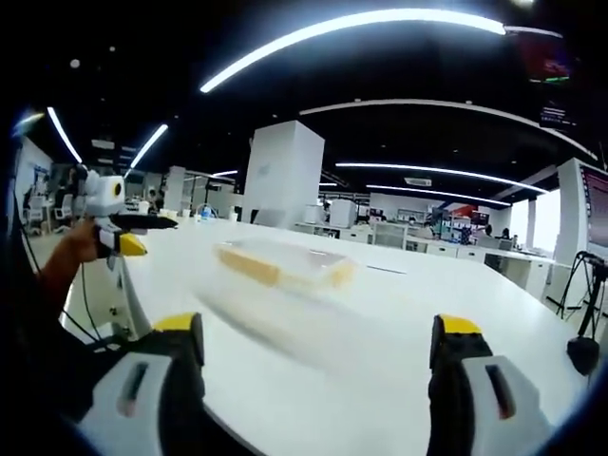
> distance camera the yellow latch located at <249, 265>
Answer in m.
0.236 m.
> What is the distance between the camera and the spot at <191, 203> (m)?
5.380 m.
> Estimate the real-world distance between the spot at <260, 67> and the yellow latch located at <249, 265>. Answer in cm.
284.6 cm.
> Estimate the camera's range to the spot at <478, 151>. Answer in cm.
278.3 cm.
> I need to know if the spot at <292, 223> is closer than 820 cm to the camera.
Yep.
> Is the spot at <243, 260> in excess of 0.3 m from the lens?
Nope.
